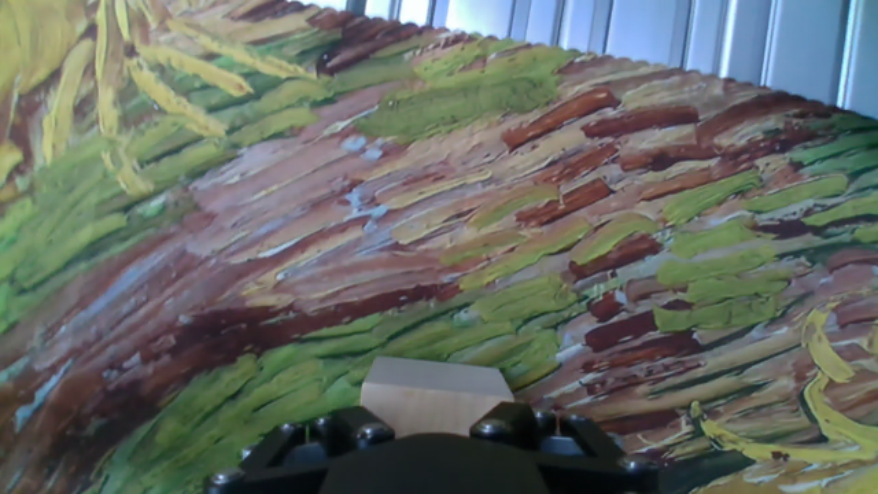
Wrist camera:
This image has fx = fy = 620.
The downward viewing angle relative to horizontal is 89°.
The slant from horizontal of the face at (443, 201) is 0°.
